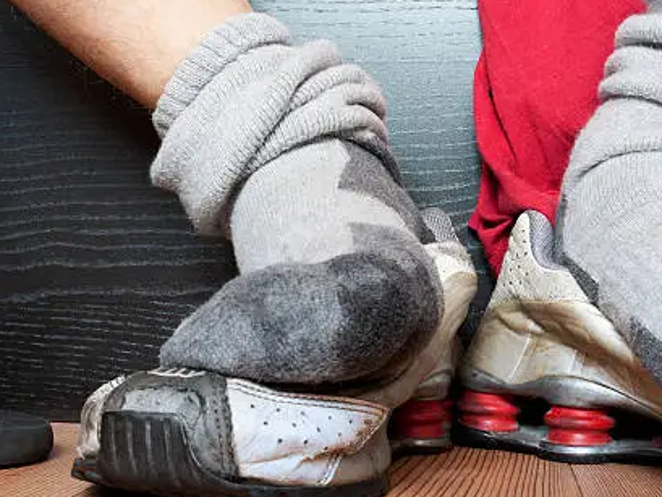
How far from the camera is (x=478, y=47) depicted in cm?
89

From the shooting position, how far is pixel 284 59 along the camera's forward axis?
2.02 feet

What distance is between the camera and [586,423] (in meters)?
0.69

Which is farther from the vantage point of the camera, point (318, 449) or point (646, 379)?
point (646, 379)

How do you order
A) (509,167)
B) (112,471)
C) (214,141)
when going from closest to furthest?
(112,471) → (214,141) → (509,167)

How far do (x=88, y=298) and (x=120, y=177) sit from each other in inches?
4.3

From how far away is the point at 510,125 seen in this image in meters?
0.83

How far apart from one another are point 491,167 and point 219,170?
304 mm

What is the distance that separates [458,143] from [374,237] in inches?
14.3

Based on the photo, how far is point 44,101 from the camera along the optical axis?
36.2 inches

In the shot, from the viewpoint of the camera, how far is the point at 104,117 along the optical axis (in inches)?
35.6

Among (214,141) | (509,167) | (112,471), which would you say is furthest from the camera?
(509,167)

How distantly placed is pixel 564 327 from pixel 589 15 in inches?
10.3

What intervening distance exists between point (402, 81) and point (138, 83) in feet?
0.94

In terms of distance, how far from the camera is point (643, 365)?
59 cm

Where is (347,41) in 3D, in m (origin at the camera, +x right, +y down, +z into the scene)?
(0.01, -0.18, 0.90)

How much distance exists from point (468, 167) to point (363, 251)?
0.39 m

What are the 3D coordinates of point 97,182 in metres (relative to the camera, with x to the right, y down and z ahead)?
(-0.20, -0.06, 0.91)

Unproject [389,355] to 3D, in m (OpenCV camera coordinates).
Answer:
(0.03, 0.05, 0.51)

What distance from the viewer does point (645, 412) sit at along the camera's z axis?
64 cm

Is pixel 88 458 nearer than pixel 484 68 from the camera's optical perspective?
Yes

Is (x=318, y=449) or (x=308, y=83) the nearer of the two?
(x=318, y=449)

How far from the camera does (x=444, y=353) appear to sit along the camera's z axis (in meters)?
0.69
